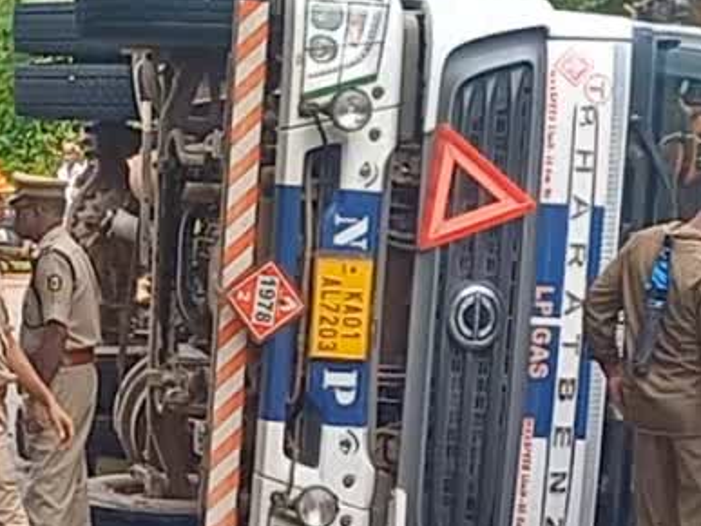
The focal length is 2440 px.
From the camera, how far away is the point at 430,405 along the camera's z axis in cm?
804

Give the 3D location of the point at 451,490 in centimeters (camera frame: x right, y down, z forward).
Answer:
(34, 75, 809)

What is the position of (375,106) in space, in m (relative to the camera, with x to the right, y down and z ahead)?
(0.08, -0.50, 7.86)

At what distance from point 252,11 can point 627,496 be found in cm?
208

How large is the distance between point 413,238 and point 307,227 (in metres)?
0.37

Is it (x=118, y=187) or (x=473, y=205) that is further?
(x=118, y=187)

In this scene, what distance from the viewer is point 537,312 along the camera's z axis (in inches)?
318

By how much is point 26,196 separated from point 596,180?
6.68 feet

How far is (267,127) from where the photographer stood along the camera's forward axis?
792 centimetres

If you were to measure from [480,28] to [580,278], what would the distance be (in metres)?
0.89

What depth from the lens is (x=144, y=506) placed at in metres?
9.08

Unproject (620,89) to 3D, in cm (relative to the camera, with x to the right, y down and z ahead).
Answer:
(90, -57, 810)

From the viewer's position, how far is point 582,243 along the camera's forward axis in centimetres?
809

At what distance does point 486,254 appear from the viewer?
803cm

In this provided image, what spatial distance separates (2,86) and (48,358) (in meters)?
28.9

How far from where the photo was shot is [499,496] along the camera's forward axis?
8.11 metres

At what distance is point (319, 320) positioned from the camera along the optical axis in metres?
7.93

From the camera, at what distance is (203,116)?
868cm

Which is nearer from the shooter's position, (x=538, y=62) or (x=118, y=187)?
(x=538, y=62)

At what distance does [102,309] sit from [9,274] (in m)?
13.0
